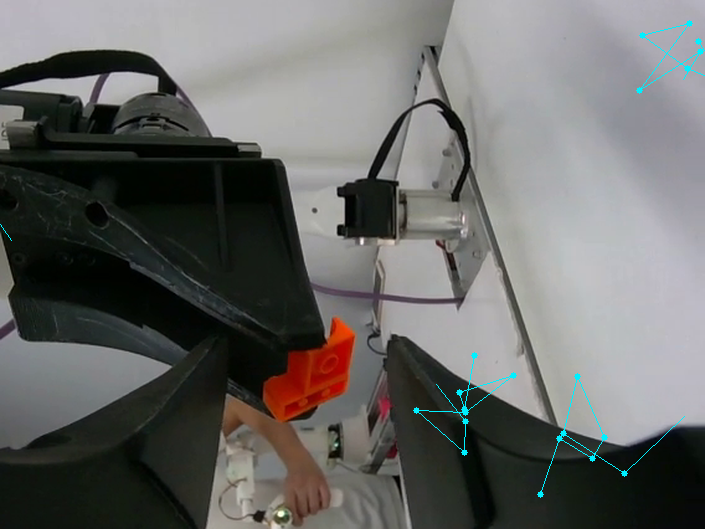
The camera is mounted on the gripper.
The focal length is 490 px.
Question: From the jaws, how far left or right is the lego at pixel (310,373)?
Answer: Right by 0.1 cm.

